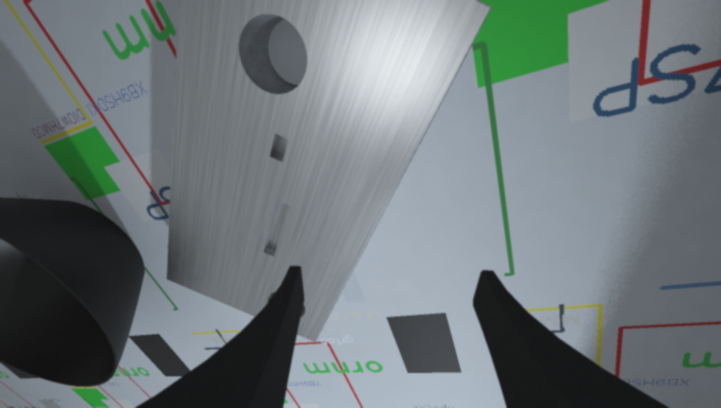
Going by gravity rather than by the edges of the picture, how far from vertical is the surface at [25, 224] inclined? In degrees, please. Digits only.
27
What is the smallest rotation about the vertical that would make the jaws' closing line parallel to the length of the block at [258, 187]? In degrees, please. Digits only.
69
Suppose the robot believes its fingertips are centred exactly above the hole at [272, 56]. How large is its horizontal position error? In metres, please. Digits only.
0.09
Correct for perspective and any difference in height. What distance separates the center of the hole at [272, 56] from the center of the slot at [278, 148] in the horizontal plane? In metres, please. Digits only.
0.04
